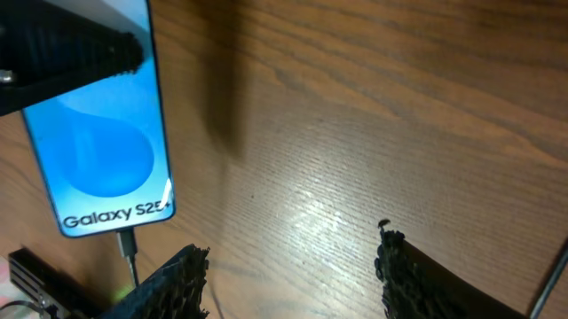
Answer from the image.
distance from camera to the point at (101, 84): 17 centimetres
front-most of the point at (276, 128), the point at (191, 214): The point at (276, 128)
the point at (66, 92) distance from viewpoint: 15 centimetres
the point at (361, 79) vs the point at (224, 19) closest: The point at (361, 79)
